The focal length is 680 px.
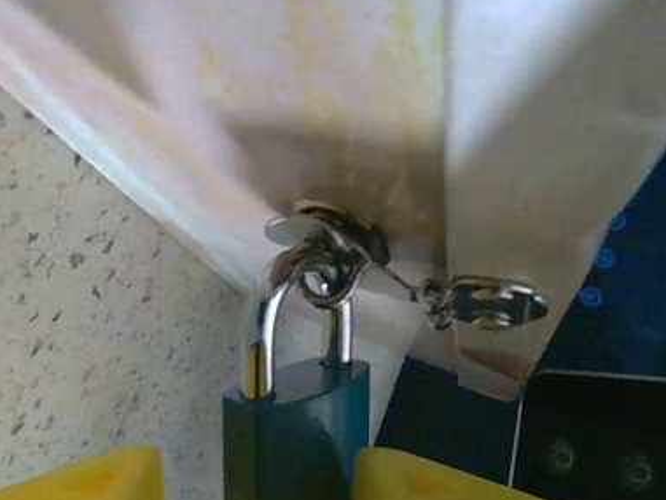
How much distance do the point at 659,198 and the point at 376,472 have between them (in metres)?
0.642

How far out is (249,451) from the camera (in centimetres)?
9.1

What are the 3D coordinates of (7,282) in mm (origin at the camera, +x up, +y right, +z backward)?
(-6, -57, -113)

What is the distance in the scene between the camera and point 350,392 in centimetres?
10.0

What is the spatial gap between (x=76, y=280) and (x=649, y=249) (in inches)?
23.99

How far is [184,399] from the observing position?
0.648 ft

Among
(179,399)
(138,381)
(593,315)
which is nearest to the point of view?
(138,381)

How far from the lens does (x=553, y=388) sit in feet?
0.606

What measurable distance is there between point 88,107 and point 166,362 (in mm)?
88

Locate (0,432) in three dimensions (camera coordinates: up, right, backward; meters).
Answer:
(-0.035, -0.063, -0.123)

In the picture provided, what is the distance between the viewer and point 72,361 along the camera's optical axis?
138mm

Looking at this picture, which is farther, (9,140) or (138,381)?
(138,381)

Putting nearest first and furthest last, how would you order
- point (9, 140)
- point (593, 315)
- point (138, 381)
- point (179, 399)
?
point (9, 140) < point (138, 381) < point (179, 399) < point (593, 315)

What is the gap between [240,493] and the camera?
0.092 m

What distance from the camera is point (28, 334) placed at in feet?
0.402

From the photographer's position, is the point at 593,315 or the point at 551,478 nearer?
the point at 551,478

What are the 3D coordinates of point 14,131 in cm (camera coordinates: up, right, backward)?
(1.9, -5.1, -10.4)

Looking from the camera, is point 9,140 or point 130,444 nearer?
point 9,140

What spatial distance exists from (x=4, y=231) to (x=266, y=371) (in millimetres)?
52

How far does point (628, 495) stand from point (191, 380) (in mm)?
114

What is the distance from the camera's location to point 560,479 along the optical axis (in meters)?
0.177

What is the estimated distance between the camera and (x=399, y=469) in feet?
0.272

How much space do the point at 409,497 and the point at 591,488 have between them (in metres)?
0.111
